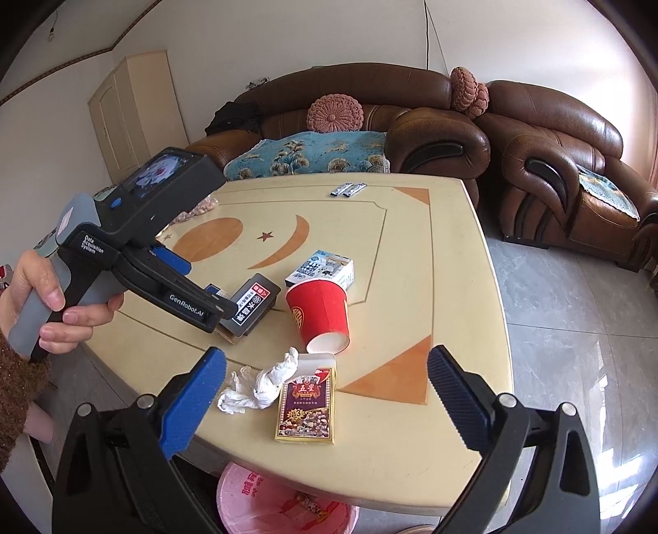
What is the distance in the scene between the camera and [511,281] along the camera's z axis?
914 mm

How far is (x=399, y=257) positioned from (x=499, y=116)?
148.1cm

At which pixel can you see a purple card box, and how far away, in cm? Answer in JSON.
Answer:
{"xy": [306, 404], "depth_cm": 24.2}

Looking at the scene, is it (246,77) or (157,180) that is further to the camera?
(246,77)

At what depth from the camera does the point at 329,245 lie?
0.479 metres

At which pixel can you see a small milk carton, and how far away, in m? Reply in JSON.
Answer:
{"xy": [323, 267], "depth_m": 0.367}

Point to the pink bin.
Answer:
(263, 505)

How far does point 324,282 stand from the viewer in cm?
32.8

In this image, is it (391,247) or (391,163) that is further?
(391,163)

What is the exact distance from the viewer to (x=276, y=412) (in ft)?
0.852

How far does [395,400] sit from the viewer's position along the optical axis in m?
0.252

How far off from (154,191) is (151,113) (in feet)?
9.321

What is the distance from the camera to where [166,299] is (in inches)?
5.44

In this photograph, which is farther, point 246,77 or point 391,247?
point 246,77

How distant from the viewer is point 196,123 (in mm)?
2111

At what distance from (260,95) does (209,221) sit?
5.005 ft

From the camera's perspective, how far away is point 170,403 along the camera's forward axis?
0.068m

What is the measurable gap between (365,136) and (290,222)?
0.988 metres

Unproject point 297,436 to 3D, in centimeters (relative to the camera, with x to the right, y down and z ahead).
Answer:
(-2.8, 15.9, 21.6)

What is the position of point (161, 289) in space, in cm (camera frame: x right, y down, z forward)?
(-10.4, 0.7, 13.6)
